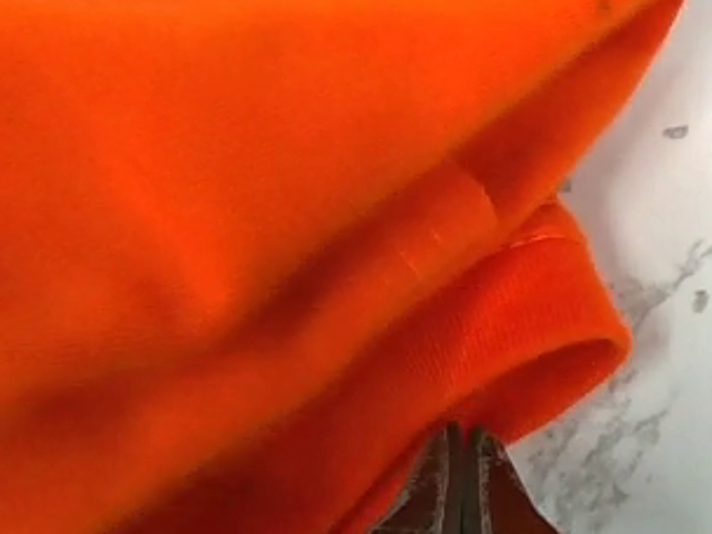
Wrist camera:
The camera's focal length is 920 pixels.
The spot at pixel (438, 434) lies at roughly 0.143 meters from the camera.
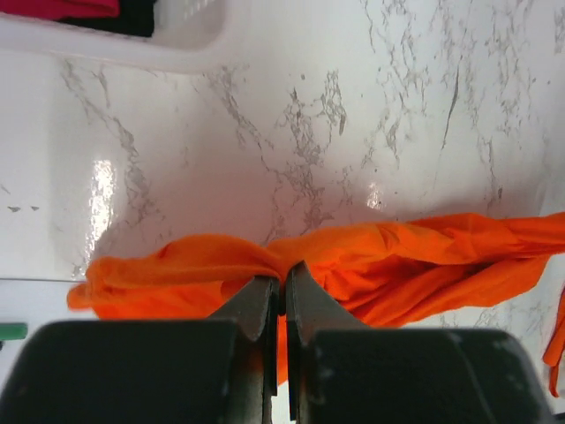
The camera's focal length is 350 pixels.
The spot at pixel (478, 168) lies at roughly 0.426 meters from the camera.
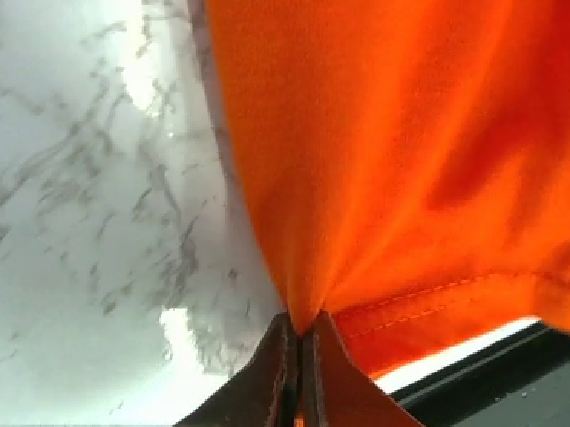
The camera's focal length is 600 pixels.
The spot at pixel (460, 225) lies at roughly 0.155 meters from the camera.
